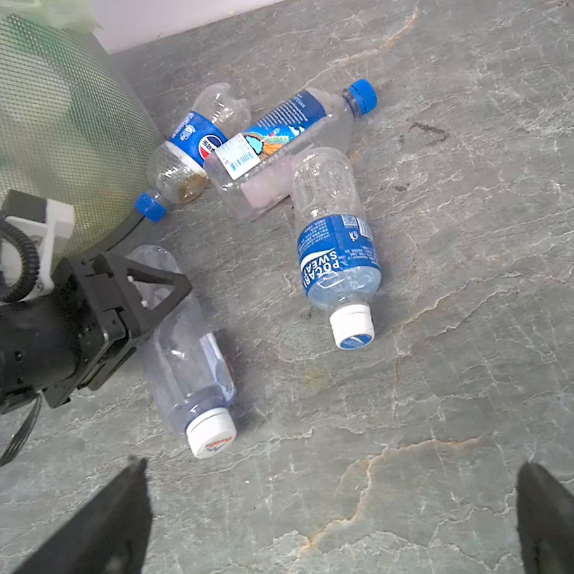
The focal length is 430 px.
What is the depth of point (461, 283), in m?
0.35
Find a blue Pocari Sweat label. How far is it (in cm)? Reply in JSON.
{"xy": [335, 240], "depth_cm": 32.6}
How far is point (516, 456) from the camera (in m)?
0.28
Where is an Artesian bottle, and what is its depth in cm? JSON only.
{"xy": [251, 166], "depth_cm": 38.5}
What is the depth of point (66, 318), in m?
0.28
